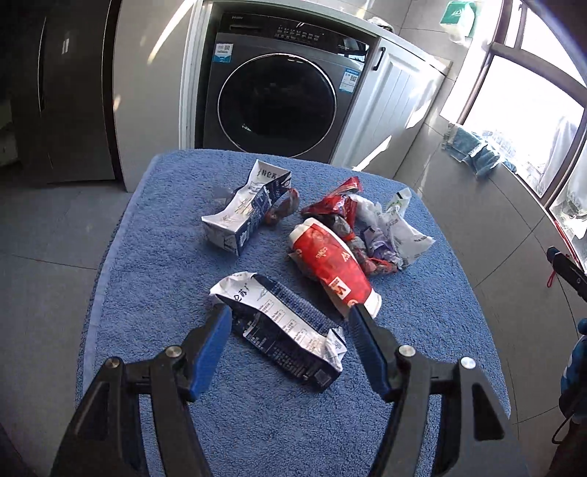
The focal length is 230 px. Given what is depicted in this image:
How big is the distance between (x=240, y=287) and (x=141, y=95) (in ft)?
2.945

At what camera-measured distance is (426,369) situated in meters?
0.061

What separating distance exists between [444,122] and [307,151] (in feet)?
2.305

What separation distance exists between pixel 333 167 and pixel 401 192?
0.181 m

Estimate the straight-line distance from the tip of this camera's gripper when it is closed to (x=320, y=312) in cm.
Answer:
11.8

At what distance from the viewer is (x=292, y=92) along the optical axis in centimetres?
73.6

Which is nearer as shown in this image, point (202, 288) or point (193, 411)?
point (193, 411)

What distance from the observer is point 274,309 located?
0.692 feet

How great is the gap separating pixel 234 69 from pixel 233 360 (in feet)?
2.988

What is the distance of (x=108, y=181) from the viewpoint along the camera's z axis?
36.23 inches

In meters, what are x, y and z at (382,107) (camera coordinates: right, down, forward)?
(0.433, -0.654, 0.838)

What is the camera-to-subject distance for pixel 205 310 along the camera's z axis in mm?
205

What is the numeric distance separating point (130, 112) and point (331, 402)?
107.5 cm

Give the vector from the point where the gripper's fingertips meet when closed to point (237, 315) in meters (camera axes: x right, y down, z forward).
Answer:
(-0.049, 0.029, 0.071)

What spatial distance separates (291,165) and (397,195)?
0.679ft

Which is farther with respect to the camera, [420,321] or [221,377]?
[420,321]

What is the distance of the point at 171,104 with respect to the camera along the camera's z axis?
2.121ft

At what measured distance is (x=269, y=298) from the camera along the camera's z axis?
0.214 m

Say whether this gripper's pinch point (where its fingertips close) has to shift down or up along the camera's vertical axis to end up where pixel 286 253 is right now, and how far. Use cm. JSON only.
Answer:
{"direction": "up", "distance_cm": 2.8}

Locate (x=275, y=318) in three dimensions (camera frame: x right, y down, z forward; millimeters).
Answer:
(-14, 68, 207)

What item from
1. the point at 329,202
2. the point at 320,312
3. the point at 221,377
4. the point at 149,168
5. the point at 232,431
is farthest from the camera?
the point at 149,168

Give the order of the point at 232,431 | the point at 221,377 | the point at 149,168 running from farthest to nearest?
1. the point at 149,168
2. the point at 221,377
3. the point at 232,431

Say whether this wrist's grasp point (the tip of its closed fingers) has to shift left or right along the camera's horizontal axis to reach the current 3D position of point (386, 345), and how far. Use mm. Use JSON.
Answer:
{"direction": "right", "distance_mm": 39}

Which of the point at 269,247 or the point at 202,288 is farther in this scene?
the point at 269,247

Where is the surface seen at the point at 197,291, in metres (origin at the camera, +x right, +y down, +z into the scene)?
(-0.096, 0.045, 0.218)

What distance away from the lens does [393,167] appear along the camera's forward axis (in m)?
1.121

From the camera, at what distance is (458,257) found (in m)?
0.743
